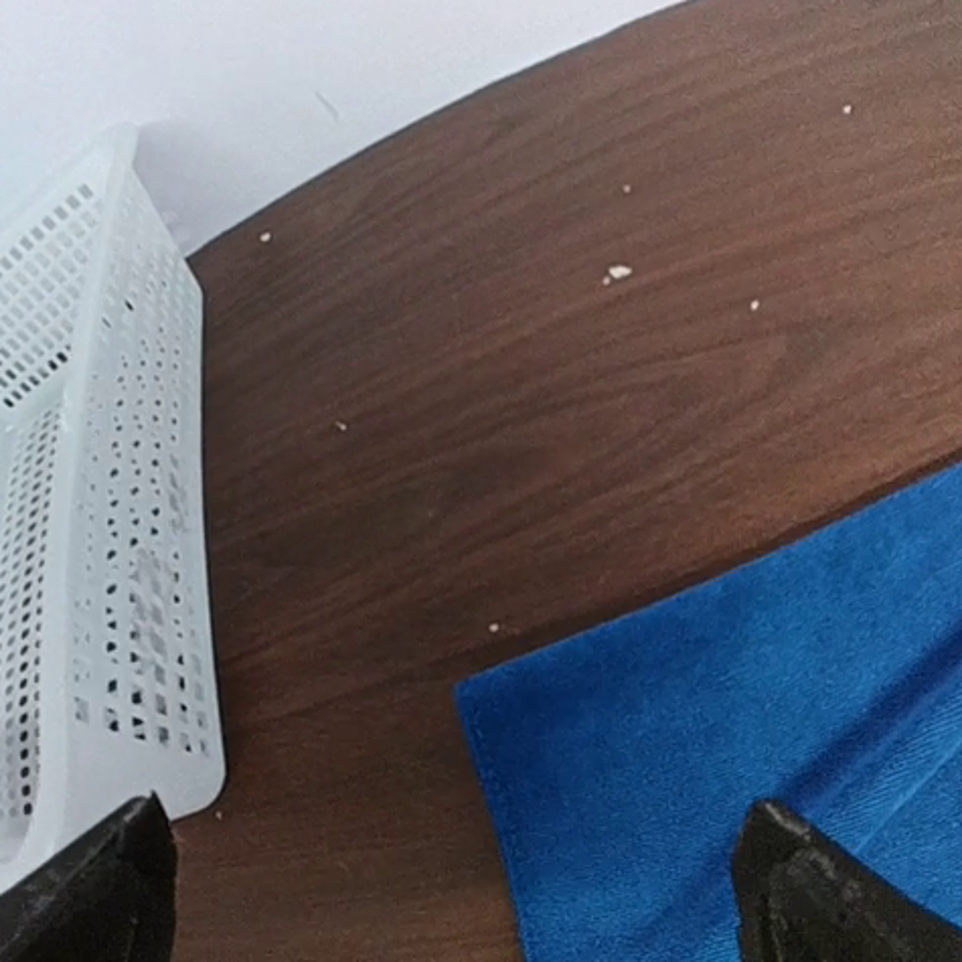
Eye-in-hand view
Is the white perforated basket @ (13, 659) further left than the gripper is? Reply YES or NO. YES.
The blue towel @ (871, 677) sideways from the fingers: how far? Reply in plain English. 4.5in to the right to line up with the blue towel @ (871, 677).
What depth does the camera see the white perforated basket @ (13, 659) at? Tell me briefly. Somewhere near 12.4in.
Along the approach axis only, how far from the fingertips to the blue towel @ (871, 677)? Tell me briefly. Something like 2.4in.
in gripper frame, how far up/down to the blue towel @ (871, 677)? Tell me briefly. It's 0.9in down in the gripper's frame.
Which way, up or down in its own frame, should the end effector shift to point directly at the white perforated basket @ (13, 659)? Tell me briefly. Move the gripper down.
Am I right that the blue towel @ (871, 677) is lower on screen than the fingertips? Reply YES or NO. NO.
